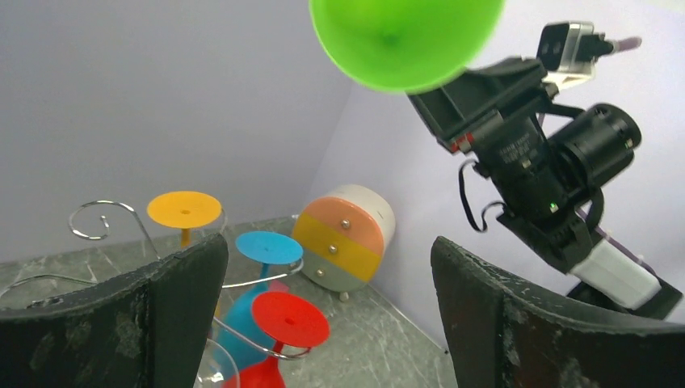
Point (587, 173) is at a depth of 310 mm.
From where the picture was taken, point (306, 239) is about 864 mm away.
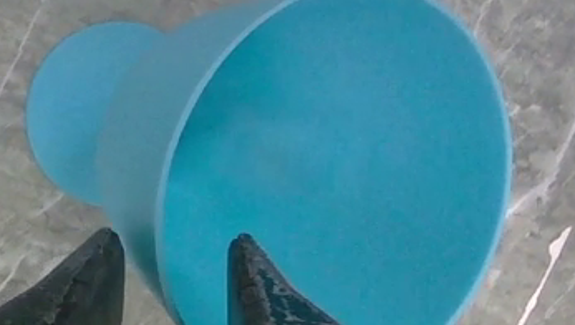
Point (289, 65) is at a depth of 188 mm.
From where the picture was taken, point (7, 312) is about 96 mm away.
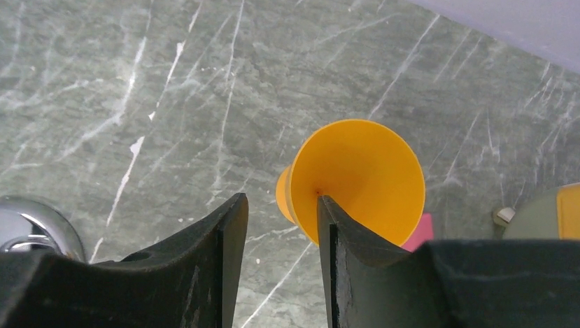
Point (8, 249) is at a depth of 285 mm.
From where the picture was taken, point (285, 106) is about 347 mm away.
